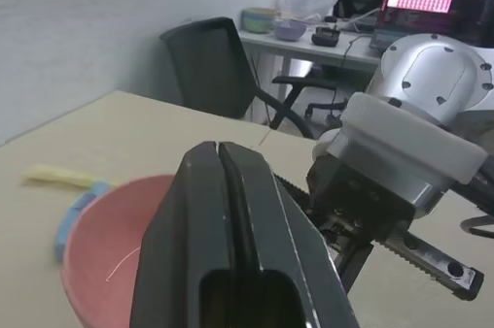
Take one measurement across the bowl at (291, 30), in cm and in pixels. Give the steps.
Actual span ≈ 9.7 cm
Edges: (274, 29), (304, 31)
Apparent span = √((304 - 274)² + (31 - 29)²) = 30 px
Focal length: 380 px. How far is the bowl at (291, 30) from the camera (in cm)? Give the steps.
Depth = focal length × actual span / apparent span = 380 × 9.7 / 30 = 122.9 cm
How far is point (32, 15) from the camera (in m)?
0.644
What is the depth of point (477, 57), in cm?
21.1
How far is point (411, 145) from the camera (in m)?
0.161
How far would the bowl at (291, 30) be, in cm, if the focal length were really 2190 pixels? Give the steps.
Depth = focal length × actual span / apparent span = 2190 × 9.7 / 30 = 708.1 cm
